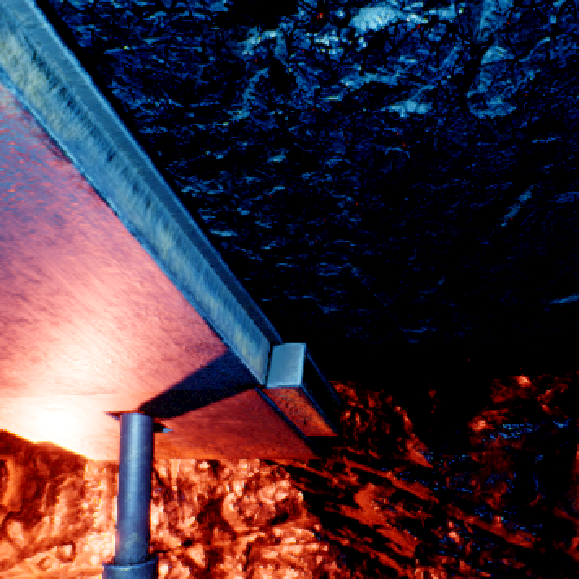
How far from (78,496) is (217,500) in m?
1.42

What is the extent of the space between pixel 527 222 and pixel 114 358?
1631 mm

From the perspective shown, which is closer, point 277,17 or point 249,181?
point 277,17

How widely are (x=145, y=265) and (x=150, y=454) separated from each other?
1431 mm

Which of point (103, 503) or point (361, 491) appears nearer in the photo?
point (361, 491)

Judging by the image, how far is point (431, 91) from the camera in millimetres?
1346

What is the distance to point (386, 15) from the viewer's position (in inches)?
49.4

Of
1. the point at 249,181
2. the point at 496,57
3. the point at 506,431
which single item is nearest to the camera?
the point at 496,57

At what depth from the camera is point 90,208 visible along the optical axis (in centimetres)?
144

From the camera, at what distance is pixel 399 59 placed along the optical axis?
4.26 feet

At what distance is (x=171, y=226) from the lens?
1.67 meters

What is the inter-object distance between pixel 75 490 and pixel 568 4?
5.58 metres

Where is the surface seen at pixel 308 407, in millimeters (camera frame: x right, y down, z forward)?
(99, 558, 2399)

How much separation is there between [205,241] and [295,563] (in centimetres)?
375

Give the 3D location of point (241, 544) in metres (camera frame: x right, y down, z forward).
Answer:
(-0.42, 2.36, 4.73)

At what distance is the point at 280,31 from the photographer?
1.32m

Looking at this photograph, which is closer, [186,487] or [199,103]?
[199,103]

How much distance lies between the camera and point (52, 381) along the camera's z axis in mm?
2417

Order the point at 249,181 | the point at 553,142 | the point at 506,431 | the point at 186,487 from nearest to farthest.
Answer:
the point at 553,142
the point at 249,181
the point at 506,431
the point at 186,487

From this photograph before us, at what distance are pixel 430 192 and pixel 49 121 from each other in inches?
40.8

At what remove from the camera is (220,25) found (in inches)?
51.2

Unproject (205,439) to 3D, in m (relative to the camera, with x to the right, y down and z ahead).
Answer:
(-0.45, 0.85, 2.94)

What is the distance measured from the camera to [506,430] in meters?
4.00
